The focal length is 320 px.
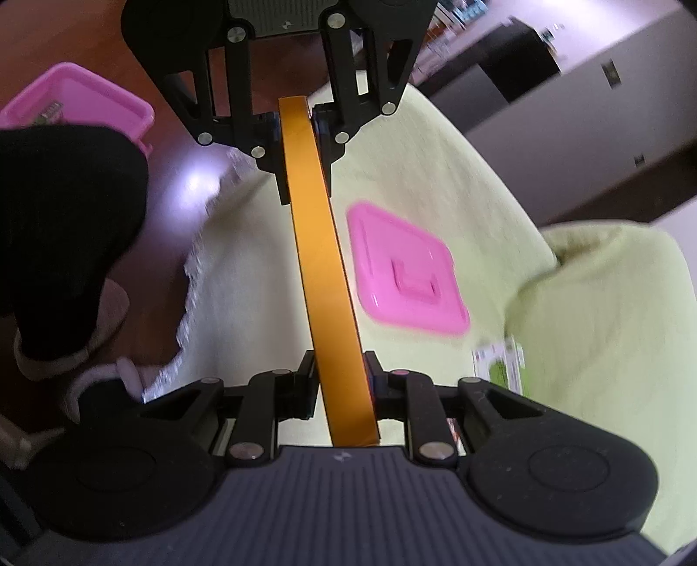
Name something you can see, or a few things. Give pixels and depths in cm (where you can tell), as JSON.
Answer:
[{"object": "pink plastic bin", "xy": [83, 100]}, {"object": "flat pink plastic lid", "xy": [407, 270], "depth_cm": 46.6}]

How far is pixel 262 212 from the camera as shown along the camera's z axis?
37.0 centimetres

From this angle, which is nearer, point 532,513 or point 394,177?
point 532,513

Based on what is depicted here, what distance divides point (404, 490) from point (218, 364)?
0.280 m

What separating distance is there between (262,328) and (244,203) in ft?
0.547

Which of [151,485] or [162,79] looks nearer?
[151,485]

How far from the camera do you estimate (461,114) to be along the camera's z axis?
1520 millimetres

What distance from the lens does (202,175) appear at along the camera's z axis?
79.1cm

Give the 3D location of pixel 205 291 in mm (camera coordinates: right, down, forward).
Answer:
(-172, 20, 387)

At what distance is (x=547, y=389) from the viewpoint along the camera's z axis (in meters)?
0.506

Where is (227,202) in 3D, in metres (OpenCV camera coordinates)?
(-0.157, -0.101, 0.418)

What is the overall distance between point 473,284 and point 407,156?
31.5 centimetres

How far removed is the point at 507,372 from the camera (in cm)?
45.3

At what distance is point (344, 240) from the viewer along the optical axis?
16.54 inches

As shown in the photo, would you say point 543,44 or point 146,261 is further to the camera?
point 543,44

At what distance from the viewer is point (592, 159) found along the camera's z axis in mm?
1519

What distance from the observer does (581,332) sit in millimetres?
505

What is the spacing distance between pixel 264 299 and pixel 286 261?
5.2cm
